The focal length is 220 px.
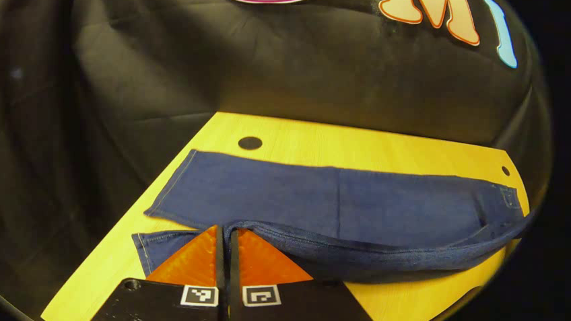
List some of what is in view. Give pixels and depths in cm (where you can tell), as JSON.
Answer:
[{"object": "yellow wooden table", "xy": [407, 145], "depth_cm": 50.3}, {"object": "cuffs", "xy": [154, 242]}]

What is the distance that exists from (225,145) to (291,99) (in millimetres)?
208

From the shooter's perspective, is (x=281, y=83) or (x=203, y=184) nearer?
(x=203, y=184)

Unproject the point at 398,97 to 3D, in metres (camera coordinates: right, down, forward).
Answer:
(0.300, -0.166, 0.479)

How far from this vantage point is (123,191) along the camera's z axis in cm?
61.7

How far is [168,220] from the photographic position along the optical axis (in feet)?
0.858

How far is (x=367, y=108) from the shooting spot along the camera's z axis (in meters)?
0.510

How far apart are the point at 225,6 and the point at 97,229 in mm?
876

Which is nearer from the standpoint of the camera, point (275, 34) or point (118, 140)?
point (275, 34)

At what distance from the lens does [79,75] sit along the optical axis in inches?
14.87

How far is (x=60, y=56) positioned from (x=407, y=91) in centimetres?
97.4

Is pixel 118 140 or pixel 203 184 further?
pixel 118 140

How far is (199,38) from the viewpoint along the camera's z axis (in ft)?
1.313

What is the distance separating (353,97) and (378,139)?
0.436 ft

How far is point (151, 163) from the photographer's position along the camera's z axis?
2.112ft

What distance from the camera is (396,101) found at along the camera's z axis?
1.599 ft

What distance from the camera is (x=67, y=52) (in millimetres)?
306

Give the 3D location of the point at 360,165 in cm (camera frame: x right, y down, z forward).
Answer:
(15.8, 1.5, 43.2)
